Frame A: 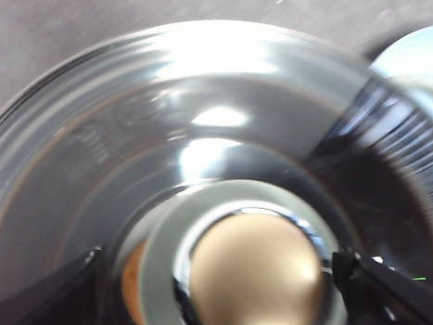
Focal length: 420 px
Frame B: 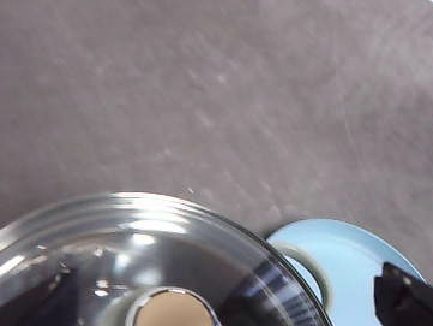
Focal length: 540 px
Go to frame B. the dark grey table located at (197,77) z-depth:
70.0cm.
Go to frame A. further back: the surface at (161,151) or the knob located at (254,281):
The surface at (161,151).
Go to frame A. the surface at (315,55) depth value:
21.5cm.
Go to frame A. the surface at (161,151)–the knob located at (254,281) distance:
12.0cm.
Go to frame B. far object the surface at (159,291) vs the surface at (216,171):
The surface at (216,171).
